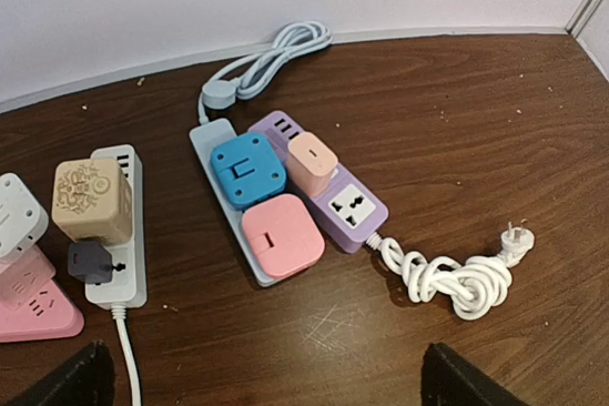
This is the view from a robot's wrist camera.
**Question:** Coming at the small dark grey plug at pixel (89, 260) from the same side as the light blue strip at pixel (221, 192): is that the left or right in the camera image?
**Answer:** right

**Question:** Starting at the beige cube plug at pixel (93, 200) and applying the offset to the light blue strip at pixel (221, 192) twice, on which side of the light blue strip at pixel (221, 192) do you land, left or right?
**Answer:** right

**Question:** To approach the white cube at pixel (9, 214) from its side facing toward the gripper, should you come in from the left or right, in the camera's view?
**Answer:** right

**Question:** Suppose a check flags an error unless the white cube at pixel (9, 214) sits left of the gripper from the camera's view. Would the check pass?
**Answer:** yes

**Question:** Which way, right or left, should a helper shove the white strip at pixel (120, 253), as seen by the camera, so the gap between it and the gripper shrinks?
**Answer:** right

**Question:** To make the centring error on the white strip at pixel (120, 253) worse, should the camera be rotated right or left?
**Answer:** right

